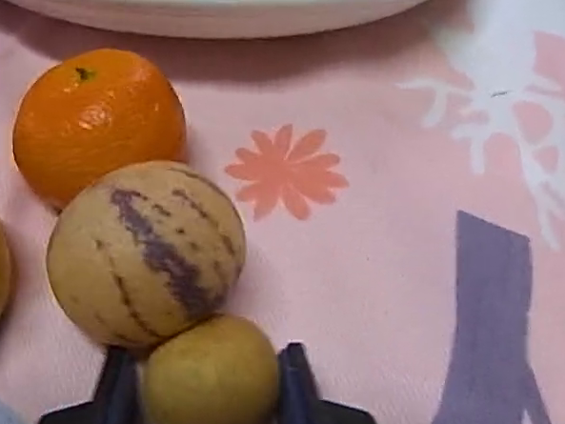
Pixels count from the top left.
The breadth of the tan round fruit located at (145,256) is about 4.1 cm.
